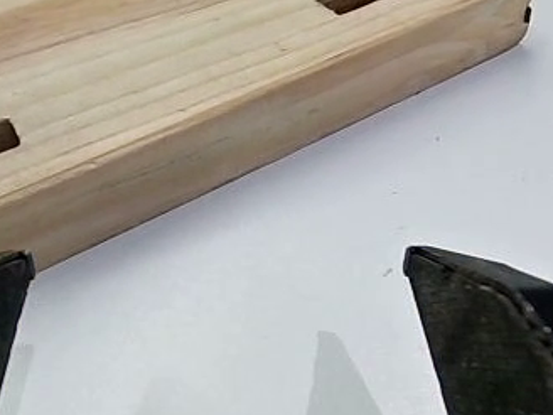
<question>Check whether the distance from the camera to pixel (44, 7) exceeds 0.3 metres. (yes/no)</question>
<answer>No</answer>
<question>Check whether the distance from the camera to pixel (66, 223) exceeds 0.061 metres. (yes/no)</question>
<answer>Yes</answer>
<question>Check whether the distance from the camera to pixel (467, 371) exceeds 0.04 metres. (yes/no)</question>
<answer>Yes</answer>
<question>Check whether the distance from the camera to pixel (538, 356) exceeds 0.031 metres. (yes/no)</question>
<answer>Yes</answer>
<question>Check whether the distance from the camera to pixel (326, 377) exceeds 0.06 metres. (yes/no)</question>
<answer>Yes</answer>
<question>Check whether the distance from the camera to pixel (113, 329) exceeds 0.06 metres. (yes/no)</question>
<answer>Yes</answer>
